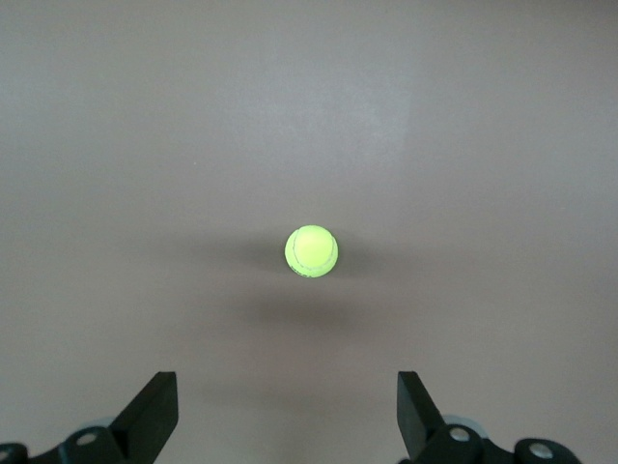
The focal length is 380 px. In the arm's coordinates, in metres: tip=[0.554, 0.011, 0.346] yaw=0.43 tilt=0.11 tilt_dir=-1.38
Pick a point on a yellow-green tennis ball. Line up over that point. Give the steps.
Yellow-green tennis ball: pixel (312, 251)
Going straight down, the gripper lands at: (309, 239)
Offset right in the image ≈ 0.003 m
Offset up in the image ≈ -0.015 m
Image right, in the arm's axes = (cos(yaw), sin(yaw)) = (cos(0.43), sin(0.43)) = (0.909, 0.417)
Image up, in the arm's axes = (-sin(yaw), cos(yaw)) = (-0.417, 0.909)
Move = offset right · image right + offset up · image up = 0.003 · (0.909, 0.417) + (-0.015) · (-0.417, 0.909) = (0.009, -0.012) m
Target = tip + move = (0.554, 0.011) + (0.009, -0.012) = (0.563, -0.001) m
Distance to move = √(0.009² + (-0.012)²) = 0.015 m
Lined up already (within 0.02 m)? 0.015 < 0.02, so yes
